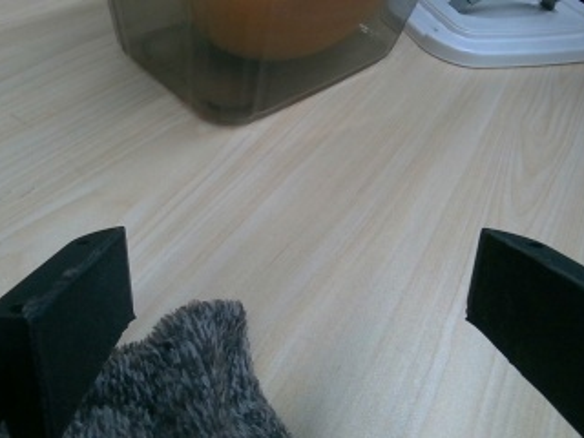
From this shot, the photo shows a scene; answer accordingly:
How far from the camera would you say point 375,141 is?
0.26 m

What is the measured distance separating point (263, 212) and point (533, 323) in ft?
0.48

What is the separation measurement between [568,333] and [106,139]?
220mm

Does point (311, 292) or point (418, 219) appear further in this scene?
point (418, 219)

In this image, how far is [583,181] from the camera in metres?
0.27

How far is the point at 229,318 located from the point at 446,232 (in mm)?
132

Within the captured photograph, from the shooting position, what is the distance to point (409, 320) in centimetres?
18.1

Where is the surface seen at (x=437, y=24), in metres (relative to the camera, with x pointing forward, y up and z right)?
(0.357, 0.171, 0.127)

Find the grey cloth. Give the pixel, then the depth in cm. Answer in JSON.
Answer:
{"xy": [183, 387], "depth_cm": 11.7}

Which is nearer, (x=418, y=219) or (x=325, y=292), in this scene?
(x=325, y=292)

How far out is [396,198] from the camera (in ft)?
0.75

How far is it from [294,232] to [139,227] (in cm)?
7.5

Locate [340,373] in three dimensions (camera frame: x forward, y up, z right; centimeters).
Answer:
(15.9, -6.1, 1.9)

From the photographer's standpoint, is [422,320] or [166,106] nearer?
[422,320]

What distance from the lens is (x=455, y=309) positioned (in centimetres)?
18.8

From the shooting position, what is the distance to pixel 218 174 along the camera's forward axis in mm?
215

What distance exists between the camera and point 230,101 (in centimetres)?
23.3

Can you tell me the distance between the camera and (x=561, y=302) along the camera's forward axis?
0.07 m
